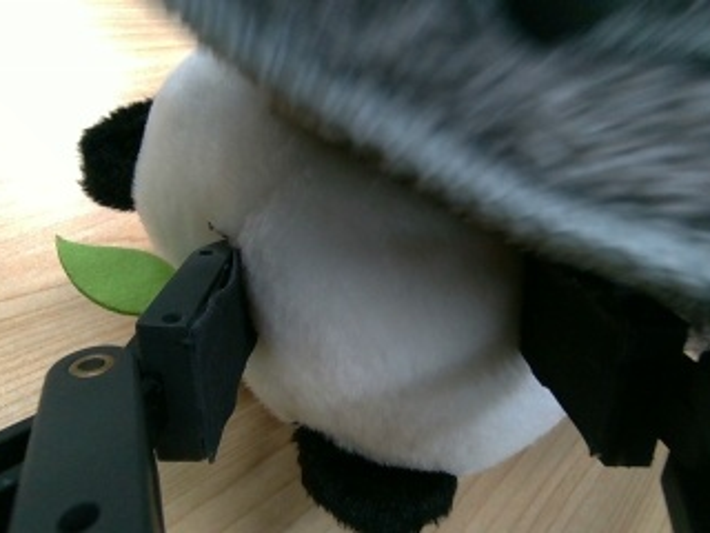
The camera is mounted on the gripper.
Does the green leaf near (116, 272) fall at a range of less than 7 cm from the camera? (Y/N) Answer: N
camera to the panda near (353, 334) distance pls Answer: 8.7 cm
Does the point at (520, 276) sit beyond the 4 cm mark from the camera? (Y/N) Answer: Y
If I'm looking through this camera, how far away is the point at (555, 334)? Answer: 8.2 cm
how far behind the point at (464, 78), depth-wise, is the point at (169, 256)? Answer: 5.1 cm
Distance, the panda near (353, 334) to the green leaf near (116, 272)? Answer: 11.4 cm
